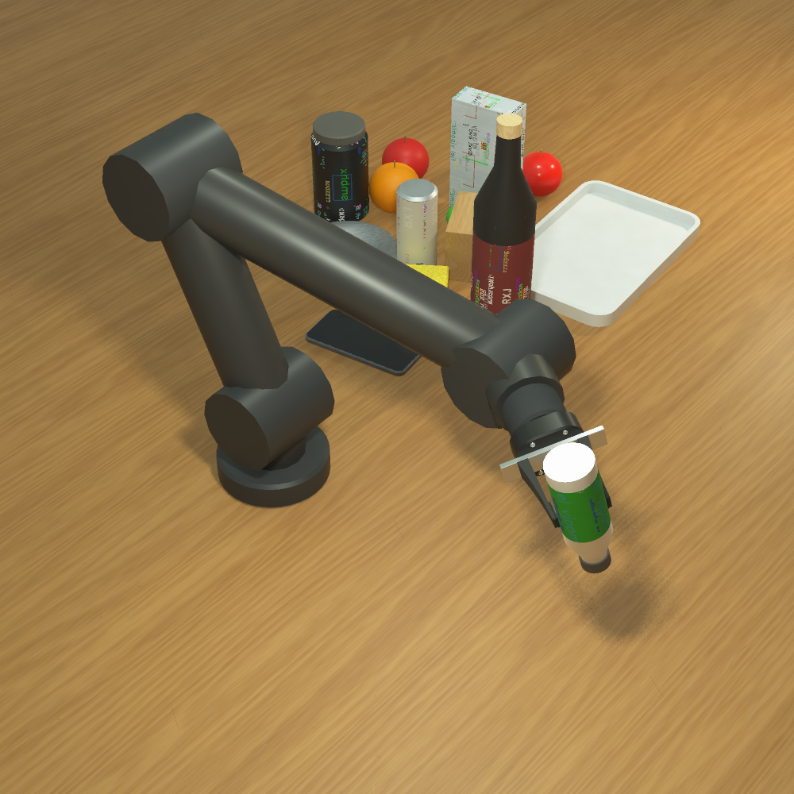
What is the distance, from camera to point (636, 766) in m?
1.43

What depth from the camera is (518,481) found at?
1.73 m

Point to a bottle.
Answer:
(503, 225)

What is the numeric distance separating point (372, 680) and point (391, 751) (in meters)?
0.09

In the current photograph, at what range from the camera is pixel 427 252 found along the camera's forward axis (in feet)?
6.53

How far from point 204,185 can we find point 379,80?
0.96m

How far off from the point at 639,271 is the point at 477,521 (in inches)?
20.68

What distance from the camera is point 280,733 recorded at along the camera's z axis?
146.1cm

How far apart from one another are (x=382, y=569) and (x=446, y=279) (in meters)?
0.49

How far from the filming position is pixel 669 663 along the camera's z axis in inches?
60.04

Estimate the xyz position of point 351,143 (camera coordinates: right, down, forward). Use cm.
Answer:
(-6.2, -34.2, 203.9)

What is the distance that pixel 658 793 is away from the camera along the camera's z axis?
1.41m

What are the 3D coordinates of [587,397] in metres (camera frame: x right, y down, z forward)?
(0.231, 0.000, 1.840)

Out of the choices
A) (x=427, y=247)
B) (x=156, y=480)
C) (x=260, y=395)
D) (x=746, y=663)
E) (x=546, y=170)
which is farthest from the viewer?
(x=546, y=170)

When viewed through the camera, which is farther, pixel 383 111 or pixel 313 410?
pixel 383 111

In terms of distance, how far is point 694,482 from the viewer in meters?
1.73

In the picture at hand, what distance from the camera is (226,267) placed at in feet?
5.19

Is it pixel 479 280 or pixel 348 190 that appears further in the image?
pixel 348 190

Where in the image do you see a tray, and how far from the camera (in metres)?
(605, 251), 2.069 metres
